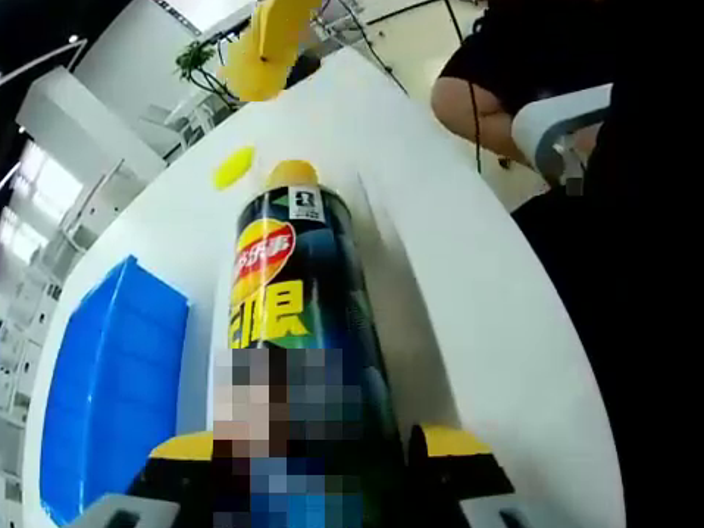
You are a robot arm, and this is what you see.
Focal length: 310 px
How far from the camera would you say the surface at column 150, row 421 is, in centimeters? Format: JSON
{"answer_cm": 17}

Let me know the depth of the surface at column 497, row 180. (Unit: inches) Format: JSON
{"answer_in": 45}

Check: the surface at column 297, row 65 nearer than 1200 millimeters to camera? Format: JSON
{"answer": true}

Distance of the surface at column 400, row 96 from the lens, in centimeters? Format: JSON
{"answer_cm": 29}

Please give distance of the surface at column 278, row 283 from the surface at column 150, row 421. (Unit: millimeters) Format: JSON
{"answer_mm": 162}

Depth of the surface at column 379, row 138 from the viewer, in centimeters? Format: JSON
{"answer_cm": 26}

